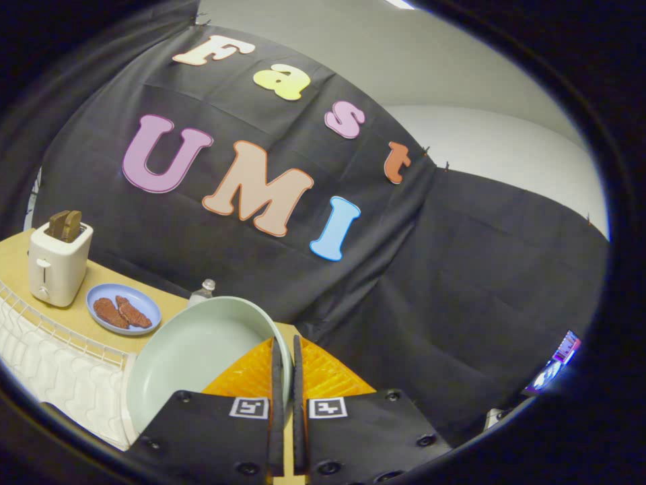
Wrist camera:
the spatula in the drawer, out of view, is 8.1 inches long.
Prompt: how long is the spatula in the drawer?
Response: the spatula is 8.1 inches long.

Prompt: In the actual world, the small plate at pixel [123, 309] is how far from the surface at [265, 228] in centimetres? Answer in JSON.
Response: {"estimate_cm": 60.4}

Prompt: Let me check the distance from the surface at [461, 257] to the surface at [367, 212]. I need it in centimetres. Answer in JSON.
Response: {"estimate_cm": 59.9}

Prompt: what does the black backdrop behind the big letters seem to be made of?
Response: it looks like it's made of fabric.

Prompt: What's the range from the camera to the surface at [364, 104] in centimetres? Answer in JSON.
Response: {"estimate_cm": 97.9}

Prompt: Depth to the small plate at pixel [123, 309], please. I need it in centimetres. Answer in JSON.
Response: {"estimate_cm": 35.7}

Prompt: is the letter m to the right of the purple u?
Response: yes, the m is just to the right of the u.

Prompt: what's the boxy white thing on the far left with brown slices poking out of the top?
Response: it's a toaster with bread in it.

